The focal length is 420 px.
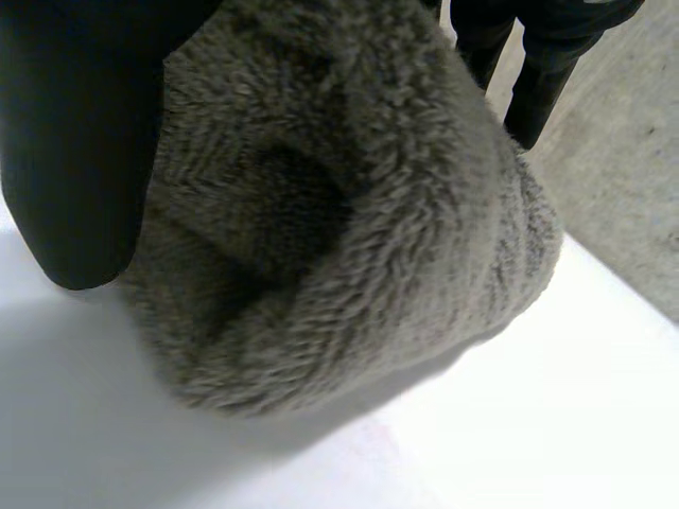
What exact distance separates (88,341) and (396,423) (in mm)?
213

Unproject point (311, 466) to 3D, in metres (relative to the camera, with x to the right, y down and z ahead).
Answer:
(-0.015, 0.134, 0.260)

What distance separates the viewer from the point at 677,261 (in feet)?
1.65

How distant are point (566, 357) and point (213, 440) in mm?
329

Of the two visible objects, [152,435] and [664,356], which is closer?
[152,435]

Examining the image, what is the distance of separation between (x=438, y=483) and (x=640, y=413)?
23.8cm

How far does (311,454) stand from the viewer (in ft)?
0.86

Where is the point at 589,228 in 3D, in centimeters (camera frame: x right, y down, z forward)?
(33.9, -3.0, 55.4)

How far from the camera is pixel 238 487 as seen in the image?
0.24 metres

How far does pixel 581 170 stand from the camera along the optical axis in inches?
21.72

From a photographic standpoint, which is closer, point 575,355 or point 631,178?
point 575,355

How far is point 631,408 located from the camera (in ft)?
1.25

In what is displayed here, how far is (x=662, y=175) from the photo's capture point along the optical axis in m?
0.50

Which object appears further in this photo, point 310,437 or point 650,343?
point 650,343

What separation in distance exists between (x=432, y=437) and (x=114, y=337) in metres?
0.23

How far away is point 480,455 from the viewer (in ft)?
0.99

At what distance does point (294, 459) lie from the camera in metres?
0.26

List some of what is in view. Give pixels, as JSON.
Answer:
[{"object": "towel", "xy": [351, 213]}]
